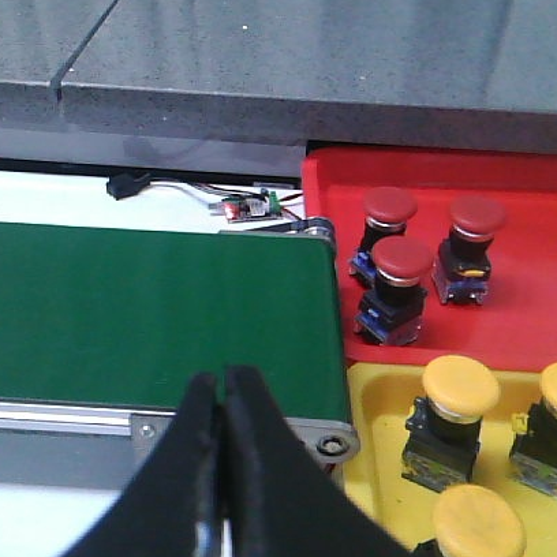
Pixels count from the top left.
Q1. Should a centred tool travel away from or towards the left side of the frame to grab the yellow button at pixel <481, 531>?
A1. away from

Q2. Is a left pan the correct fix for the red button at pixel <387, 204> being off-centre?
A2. no

